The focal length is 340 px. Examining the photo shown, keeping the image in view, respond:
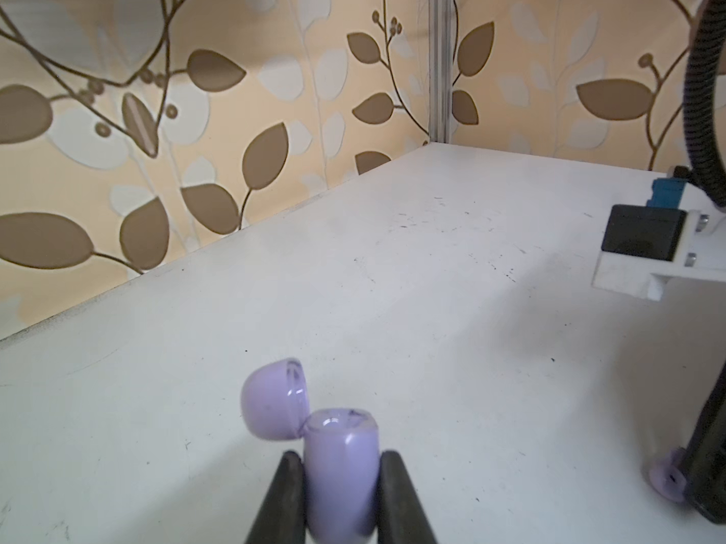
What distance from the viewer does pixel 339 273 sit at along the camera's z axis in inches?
16.39

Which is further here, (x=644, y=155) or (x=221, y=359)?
(x=644, y=155)

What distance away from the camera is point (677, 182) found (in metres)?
0.190

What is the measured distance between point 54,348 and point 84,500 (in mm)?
218

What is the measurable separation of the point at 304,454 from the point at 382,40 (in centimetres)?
73.2

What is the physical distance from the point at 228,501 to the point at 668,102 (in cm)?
72.8

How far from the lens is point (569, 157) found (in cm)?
66.4

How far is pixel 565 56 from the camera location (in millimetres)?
607

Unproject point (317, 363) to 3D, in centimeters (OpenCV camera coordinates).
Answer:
(-4.2, 7.7, 30.4)

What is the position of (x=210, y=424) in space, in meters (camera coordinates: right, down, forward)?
(-0.123, 0.115, 0.266)

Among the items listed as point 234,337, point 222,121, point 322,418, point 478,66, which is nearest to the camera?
point 322,418

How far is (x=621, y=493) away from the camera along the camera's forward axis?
20.1cm

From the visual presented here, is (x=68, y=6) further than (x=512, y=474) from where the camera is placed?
Yes

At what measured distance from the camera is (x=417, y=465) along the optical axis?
0.224 m

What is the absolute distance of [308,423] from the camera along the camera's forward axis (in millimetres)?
88

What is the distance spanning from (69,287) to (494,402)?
54.3 centimetres

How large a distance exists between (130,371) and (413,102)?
2.305 ft

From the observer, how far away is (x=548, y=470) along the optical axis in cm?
21.5

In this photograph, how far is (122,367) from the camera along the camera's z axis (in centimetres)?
32.9

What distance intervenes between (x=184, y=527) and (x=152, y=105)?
0.469m

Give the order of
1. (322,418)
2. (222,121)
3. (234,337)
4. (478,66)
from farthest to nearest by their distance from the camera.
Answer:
(478,66), (222,121), (234,337), (322,418)

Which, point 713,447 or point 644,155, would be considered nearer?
point 713,447

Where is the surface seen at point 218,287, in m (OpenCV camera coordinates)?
(-0.186, 0.019, 0.426)
